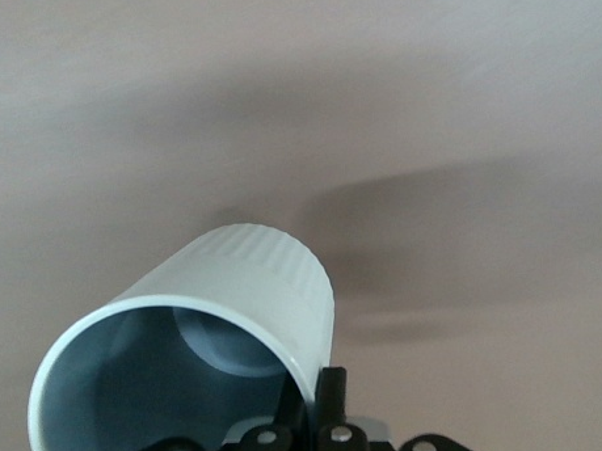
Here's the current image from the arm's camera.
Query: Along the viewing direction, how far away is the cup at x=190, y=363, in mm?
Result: The camera is 233 mm from the cup at x=190, y=363.
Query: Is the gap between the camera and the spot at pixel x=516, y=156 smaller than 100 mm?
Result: No
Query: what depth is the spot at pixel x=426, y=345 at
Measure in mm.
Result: Somewhere near 293 mm.
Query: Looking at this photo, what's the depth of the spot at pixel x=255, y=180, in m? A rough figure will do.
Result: Maybe 0.28 m.
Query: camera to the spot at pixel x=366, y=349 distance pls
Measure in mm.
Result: Close to 302 mm.
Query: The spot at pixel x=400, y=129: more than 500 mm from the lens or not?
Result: No
